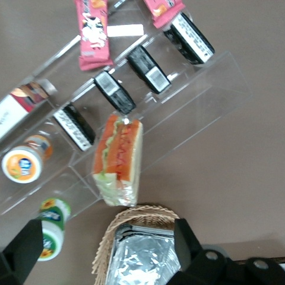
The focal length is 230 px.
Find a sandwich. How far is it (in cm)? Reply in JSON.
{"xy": [119, 159], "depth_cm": 26.8}
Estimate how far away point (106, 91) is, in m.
0.34
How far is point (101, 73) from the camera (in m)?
0.33
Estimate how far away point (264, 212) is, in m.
0.57
